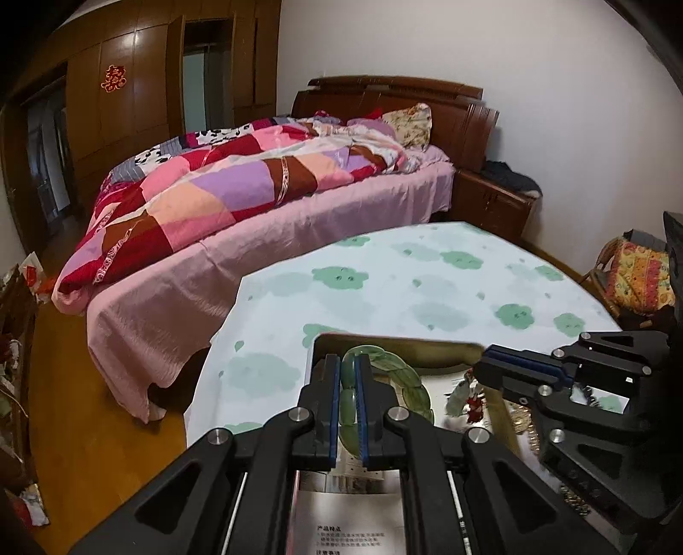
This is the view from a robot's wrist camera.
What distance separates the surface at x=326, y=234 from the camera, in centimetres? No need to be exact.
90 centimetres
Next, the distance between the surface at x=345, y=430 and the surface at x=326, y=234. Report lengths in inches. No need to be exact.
33 inches
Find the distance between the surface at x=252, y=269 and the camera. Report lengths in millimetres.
735 millimetres
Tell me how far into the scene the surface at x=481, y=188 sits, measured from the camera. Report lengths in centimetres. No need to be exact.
134 centimetres
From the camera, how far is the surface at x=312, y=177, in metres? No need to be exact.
0.88 metres
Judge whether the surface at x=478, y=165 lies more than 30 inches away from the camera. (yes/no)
yes
